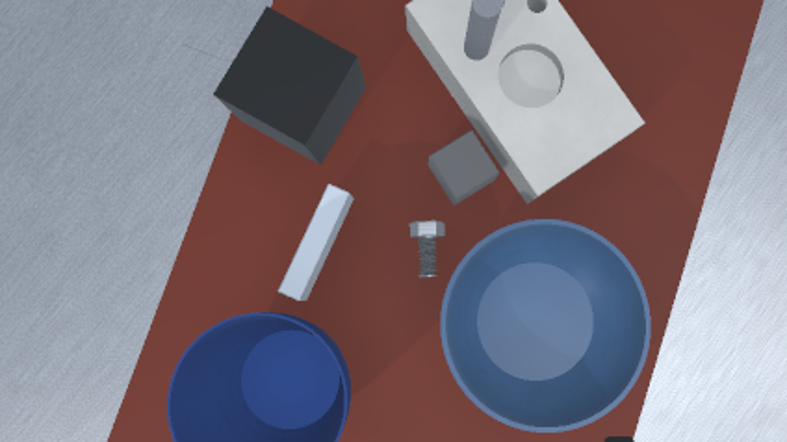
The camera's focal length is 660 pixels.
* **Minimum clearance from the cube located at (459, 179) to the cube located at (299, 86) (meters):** 0.060 m
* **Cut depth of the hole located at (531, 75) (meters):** 0.010 m
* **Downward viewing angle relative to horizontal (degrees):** 84 degrees
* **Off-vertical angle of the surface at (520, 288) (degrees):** 90 degrees
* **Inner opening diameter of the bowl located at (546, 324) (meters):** 0.116 m
